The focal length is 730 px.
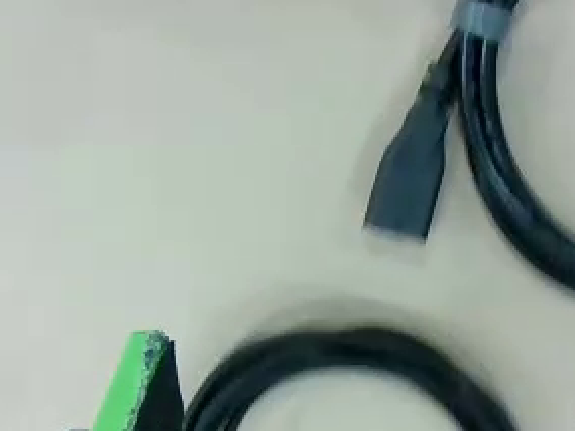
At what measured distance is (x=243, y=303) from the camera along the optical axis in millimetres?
283

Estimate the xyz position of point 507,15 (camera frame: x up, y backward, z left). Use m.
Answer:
(0.067, -0.229, -0.072)

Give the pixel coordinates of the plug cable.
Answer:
[483,69]

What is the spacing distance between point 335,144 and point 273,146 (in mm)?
23

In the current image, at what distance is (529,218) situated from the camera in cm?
24.5

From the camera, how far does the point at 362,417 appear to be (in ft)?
0.926

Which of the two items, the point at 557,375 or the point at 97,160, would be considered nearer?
the point at 557,375

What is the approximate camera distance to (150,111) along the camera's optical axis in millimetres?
277

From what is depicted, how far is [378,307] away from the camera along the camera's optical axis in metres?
0.273

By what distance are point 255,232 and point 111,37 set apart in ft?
0.310

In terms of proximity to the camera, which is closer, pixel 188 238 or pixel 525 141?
pixel 525 141

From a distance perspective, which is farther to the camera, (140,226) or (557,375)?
(140,226)

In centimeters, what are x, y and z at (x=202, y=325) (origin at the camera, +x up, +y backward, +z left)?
(-4.4, -28.8, 3.4)

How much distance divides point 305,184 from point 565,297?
106 mm

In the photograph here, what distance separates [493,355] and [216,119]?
13.8cm

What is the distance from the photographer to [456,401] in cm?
26.2

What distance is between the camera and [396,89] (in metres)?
0.257

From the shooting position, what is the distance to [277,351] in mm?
268
